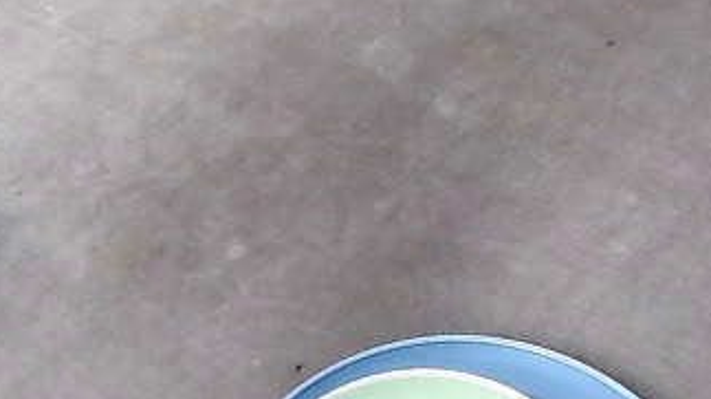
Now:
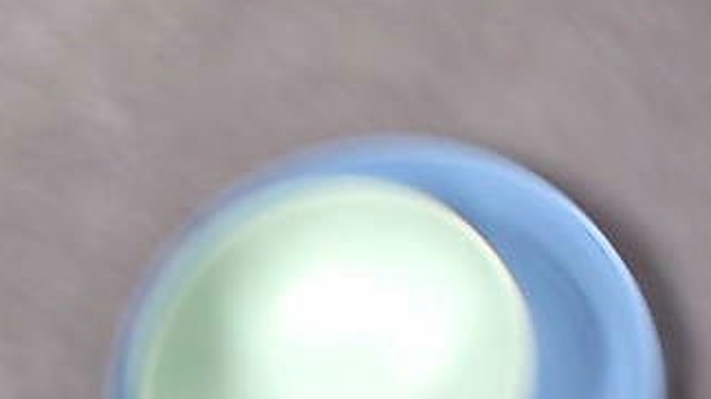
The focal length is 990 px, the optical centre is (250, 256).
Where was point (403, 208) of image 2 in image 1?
out of view
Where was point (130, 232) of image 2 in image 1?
[233, 365]
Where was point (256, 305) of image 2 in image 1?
out of view
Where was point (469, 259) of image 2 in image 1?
out of view
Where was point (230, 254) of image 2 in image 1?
out of view
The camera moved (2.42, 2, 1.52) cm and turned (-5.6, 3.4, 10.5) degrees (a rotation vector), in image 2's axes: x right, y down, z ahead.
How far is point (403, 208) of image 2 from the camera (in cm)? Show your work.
Match in image 1: out of view, so can't triangulate
Depth by eye ≈ 37.8 cm
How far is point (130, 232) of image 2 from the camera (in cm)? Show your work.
Match in image 1: (233, 365)
Lens distortion: small
Corrected for the turn = (233, 365) rotated by (5.6, -3.4, -10.5) degrees = (186, 275)
Parallax in x = 186 - 130 = 56 px
Pixels from centre = 186 - 250 = -64 px
Depth = (focal length · move right - pixels from centre · move ahead) / parallax = (990 · 2.42 - (-64) · 1.52) / 56 = (2395.8 - (-97.28)) / 56 = 2493.08 / 56 = 44.5 cm
